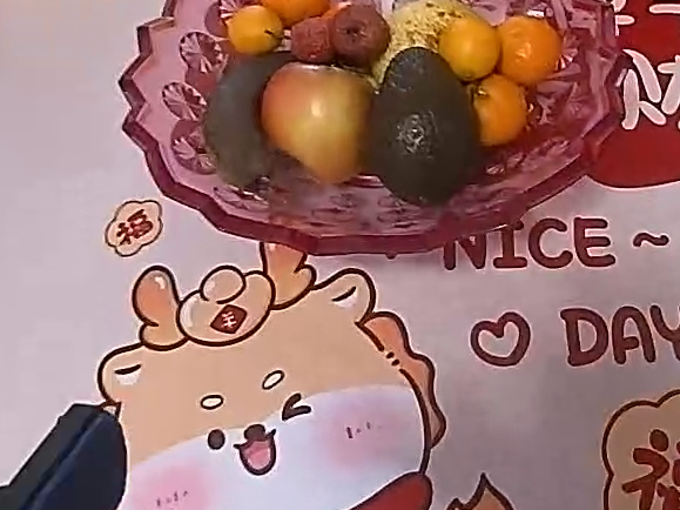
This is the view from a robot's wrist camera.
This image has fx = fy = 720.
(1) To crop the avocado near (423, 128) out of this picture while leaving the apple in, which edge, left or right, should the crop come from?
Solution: right
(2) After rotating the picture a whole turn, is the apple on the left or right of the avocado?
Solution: left
